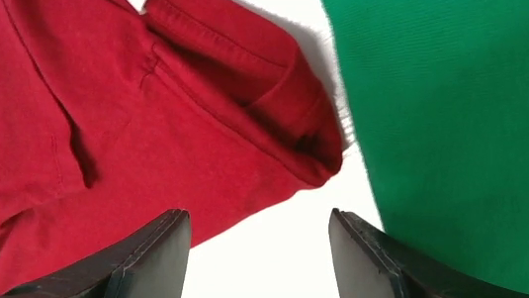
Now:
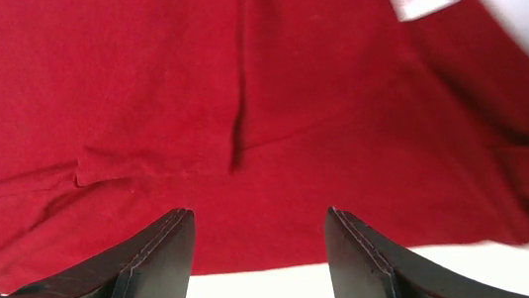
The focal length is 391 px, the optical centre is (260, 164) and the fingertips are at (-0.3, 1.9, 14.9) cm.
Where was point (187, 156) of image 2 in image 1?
[54, 180]
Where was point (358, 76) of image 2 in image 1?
[129, 73]
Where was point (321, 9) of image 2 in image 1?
[81, 24]
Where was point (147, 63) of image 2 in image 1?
out of view
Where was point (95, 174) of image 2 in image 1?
out of view
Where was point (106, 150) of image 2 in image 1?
[0, 192]
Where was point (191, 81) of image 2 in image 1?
[33, 116]
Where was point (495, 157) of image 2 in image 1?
[253, 111]
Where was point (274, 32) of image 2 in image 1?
[59, 56]
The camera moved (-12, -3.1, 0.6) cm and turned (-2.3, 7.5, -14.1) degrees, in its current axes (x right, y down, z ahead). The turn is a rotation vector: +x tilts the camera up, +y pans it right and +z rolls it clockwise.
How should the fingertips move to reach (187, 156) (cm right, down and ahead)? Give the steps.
In image 1: (54, 180)
Lens distortion: small
Corrected for the turn = (54, 180) rotated by (2.3, -7.5, 14.1) degrees = (-12, 103)
Shift in x = -12 - 187 = -199 px
Pixels from centre = -12 - 260 = -272 px
Depth = (focal length * move right - pixels from centre * move ahead) / shift = (391 * (-12) - (-272) * 0.6) / (-199) = (-4692 - (-163.2)) / (-199) = -4528.8 / (-199) = 22.8 cm
Right of the camera = (x - centre x) * depth / focal length = (187 - 260) * 22.8 / 391 = -4.3 cm
Down from the camera = (y - centre y) * depth / focal length = (156 - 164) * 22.8 / 391 = -0.5 cm
Offset = (right, down, depth) - fingertips = (-4.3, -0.5, 22.8) - (-0.3, 1.9, 14.9) = (-4.0, -2.4, 7.9) cm
Between the fingers? no
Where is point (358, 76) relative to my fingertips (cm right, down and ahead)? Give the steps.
In image 1: (129, 73)
Lens distortion: small
Corrected for the turn = (129, 73) rotated by (2.3, -7.5, 14.1) degrees = (98, 14)
Shift in x = 98 - 358 = -260 px
Pixels from centre = 98 - 260 = -162 px
Depth = (focal length * move right - pixels from centre * move ahead) / shift = (391 * (-12) - (-162) * 0.6) / (-260) = (-4692 - (-97.2)) / (-260) = -4594.8 / (-260) = 17.7 cm
Right of the camera = (x - centre x) * depth / focal length = (358 - 260) * 17.7 / 391 = 4.4 cm
Down from the camera = (y - centre y) * depth / focal length = (76 - 164) * 17.7 / 391 = -4.0 cm
Offset = (right, down, depth) - fingertips = (4.4, -4.0, 17.7) - (-0.3, 1.9, 14.9) = (4.7, -5.9, 2.8) cm
Between the fingers? no
